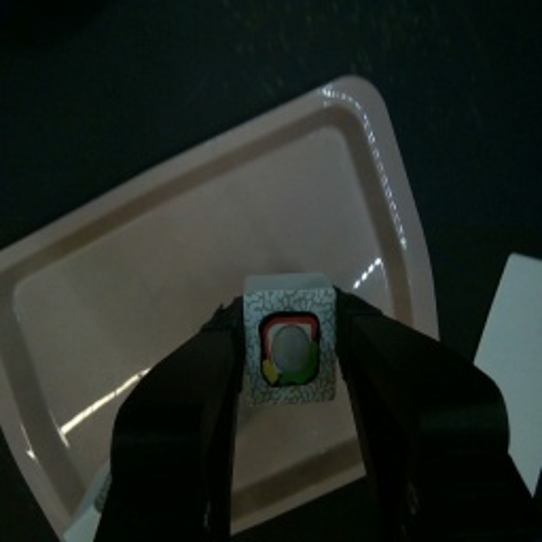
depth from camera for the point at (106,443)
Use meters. 0.198 m
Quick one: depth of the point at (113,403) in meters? 0.196 m
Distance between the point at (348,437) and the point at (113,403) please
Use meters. 0.143 m
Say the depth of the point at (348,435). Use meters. 0.207 m
